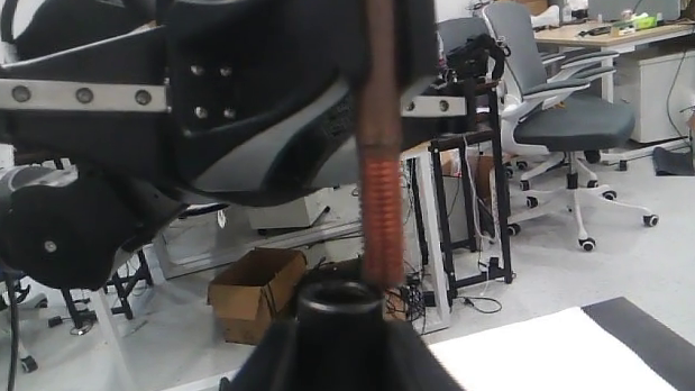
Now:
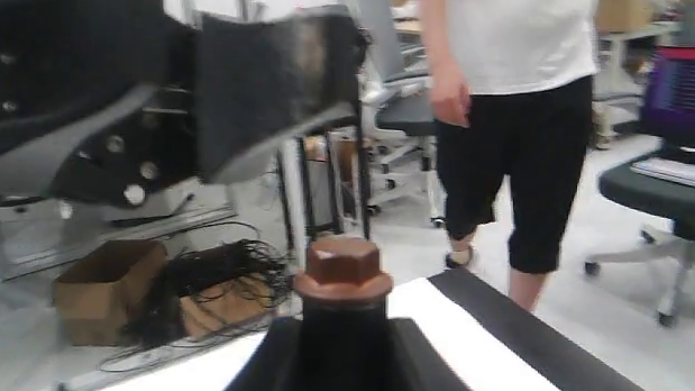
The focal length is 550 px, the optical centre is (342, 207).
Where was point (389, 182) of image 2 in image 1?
[530, 200]
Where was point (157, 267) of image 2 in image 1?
[299, 276]
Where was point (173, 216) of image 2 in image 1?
[312, 227]
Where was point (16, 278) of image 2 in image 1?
[177, 277]
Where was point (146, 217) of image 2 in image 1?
[287, 227]
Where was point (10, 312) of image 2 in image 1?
[172, 308]
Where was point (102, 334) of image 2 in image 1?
[251, 333]
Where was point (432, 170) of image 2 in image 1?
[580, 187]
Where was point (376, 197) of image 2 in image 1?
[516, 215]
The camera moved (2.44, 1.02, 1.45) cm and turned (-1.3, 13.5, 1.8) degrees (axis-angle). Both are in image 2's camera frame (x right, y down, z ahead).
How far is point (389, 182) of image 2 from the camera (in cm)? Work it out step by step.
In image 1: (530, 200)
Lens distortion: small
With the camera's turn undone = (530, 200) rotated by (1.3, -13.5, -1.8) degrees = (393, 184)
Parallax in x = 393 - 389 = 4 px, too small to triangulate
Depth by eye: about 313.1 cm
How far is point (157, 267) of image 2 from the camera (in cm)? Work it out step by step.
In image 1: (299, 276)
Lens distortion: small
With the camera's turn undone = (299, 276) rotated by (1.3, -13.5, -1.8) degrees = (166, 270)
Parallax in x = 166 - 157 = 9 px, too small to triangulate
Depth by eye: about 220.4 cm
